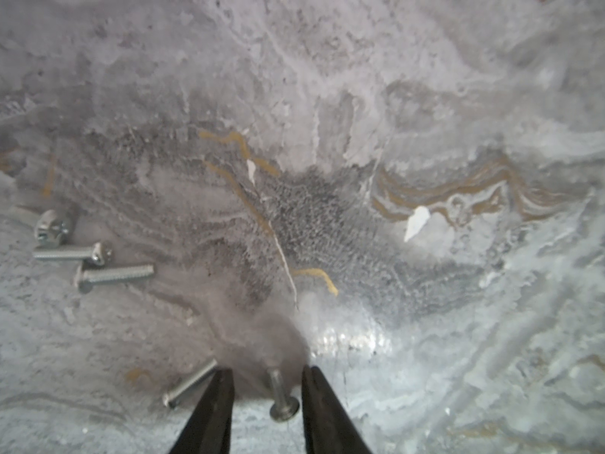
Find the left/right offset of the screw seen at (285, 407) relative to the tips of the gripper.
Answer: 0.7 cm right
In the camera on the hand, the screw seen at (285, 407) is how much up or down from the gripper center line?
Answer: 1.4 cm down
